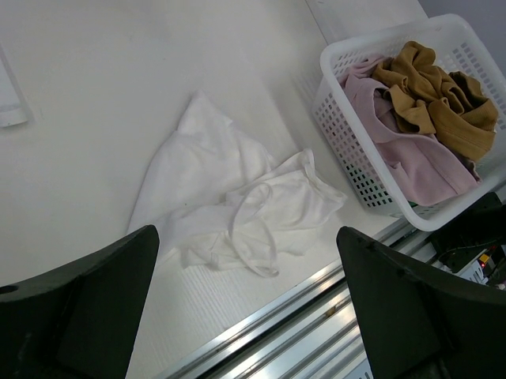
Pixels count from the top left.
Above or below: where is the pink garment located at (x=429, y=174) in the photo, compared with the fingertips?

above

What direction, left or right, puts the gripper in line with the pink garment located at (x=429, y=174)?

right

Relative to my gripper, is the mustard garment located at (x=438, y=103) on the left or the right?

right

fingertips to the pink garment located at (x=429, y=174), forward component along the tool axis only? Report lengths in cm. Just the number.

17.6

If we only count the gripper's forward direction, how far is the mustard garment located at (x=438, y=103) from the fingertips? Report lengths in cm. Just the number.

25.1

